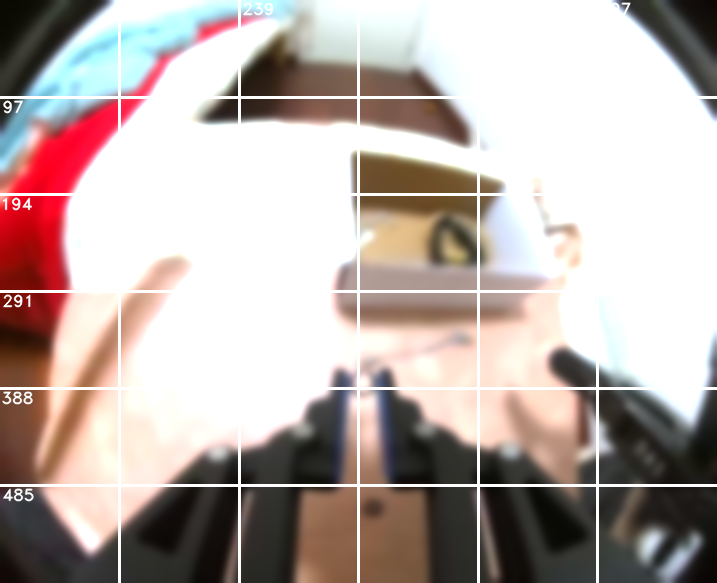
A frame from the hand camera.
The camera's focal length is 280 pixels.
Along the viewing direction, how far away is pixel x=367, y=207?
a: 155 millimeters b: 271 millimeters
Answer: b
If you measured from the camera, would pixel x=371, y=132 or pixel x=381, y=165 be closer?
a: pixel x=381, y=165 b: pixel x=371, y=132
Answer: a
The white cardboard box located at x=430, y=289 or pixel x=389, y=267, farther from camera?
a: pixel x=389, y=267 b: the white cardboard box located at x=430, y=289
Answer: b
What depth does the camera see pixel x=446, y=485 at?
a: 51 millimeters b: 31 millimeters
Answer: a
